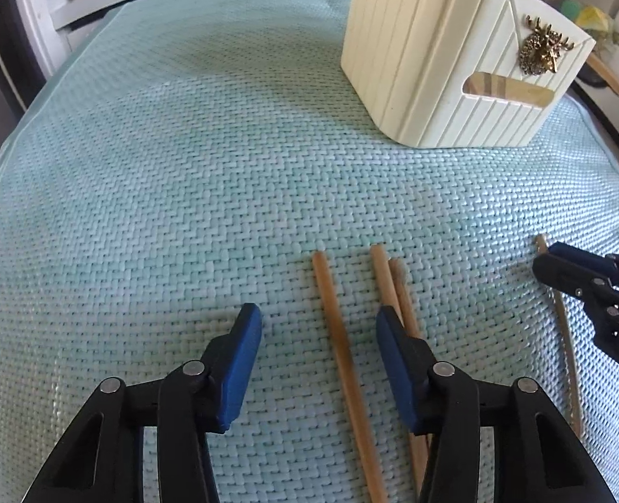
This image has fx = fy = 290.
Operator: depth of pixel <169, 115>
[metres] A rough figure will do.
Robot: I'd say 0.18 metres.
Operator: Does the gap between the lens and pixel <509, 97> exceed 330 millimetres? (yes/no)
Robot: No
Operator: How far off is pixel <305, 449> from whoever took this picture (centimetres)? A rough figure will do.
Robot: Close to 10 centimetres.
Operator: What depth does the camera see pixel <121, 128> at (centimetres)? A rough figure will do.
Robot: About 17 centimetres from the camera.
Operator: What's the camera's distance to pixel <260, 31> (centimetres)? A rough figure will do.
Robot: The depth is 24 centimetres.
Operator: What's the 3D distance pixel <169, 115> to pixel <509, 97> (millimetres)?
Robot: My estimate is 237 millimetres.
